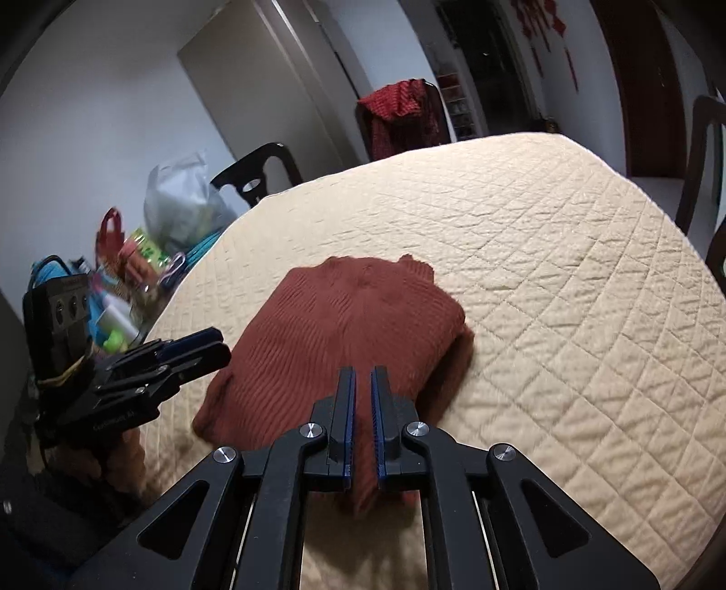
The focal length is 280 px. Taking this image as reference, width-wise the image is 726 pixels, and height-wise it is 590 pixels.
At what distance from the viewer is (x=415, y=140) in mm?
952

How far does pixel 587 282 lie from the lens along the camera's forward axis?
167 millimetres

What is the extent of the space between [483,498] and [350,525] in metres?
0.101

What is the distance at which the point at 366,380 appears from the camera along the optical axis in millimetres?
150

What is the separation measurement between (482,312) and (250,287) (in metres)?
0.328

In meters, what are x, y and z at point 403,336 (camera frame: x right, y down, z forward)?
(0.025, 0.019, 0.162)

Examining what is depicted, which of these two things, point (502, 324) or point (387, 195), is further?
point (387, 195)

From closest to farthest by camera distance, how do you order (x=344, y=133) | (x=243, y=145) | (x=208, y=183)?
1. (x=208, y=183)
2. (x=344, y=133)
3. (x=243, y=145)

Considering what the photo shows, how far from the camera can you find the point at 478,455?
0.070 m

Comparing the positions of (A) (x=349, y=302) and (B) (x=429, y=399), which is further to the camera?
(A) (x=349, y=302)

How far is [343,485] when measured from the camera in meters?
0.066

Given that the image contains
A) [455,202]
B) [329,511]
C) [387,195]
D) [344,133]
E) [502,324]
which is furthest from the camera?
[344,133]

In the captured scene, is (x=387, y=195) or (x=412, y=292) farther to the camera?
(x=387, y=195)

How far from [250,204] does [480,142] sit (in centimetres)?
84.4

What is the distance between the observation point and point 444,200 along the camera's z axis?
34.8 centimetres

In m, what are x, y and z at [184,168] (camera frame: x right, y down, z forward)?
(-0.651, -0.505, 0.793)

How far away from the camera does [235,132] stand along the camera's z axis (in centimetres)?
112.2

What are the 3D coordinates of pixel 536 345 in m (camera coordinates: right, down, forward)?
(0.116, 0.027, 0.158)

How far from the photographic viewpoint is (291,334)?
8.13 inches

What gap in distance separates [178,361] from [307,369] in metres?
0.091

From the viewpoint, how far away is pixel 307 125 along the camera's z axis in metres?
1.048

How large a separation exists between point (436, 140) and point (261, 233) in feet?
2.602

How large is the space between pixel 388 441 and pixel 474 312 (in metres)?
0.152
